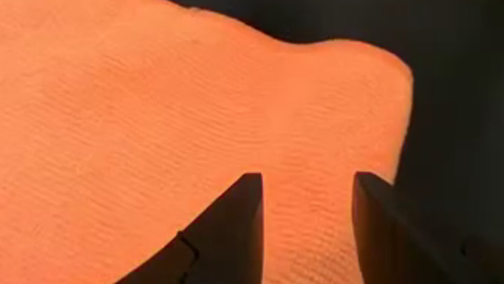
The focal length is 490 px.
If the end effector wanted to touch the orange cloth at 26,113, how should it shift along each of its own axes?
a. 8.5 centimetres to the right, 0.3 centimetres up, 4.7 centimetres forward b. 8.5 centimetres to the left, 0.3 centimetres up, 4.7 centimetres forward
b
